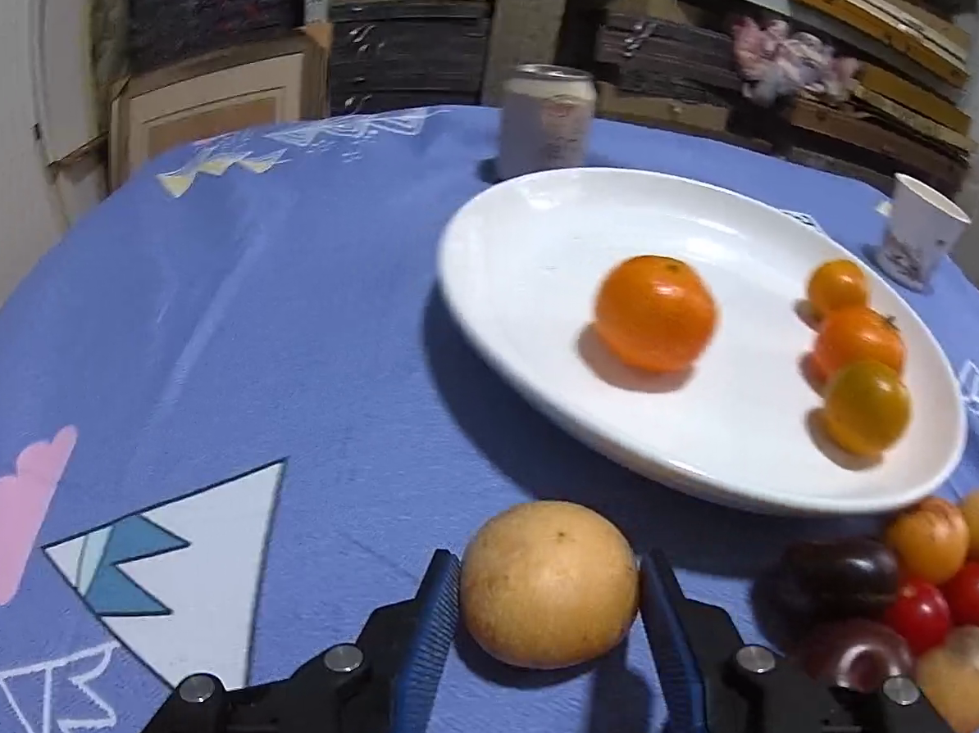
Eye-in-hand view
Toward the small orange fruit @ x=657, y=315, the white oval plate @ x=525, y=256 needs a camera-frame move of 50 mm right, 46 mm down and 64 mm back.
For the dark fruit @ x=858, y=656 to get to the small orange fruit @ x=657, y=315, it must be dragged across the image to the left.
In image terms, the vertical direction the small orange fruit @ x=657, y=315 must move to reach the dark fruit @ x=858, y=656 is down.
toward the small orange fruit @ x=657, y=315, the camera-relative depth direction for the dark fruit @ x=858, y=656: farther
